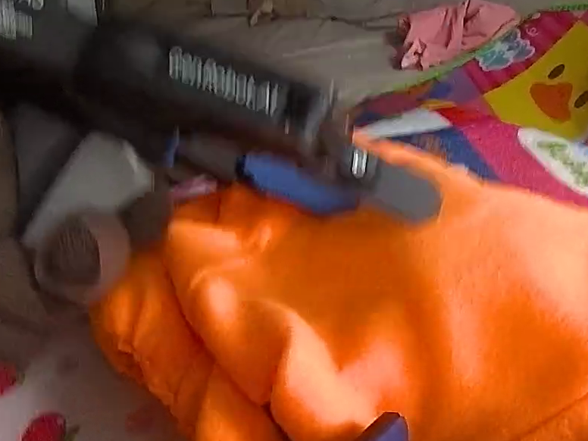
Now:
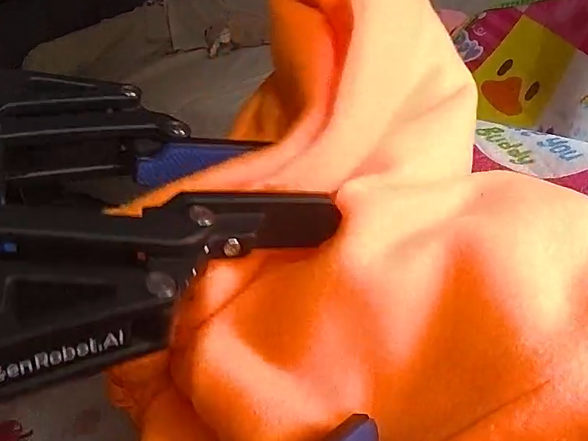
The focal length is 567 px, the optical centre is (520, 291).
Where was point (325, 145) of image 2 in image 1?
moved
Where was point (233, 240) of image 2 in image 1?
moved
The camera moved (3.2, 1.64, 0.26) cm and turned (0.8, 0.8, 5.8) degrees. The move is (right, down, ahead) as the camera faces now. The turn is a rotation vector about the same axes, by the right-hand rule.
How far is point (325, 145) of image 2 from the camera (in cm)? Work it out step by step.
Match in image 1: it moved, so can't triangulate
Estimated depth ≈ 14.8 cm
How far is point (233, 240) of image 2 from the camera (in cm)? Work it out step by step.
Match in image 1: it moved, so can't triangulate
Estimated depth ≈ 13.1 cm
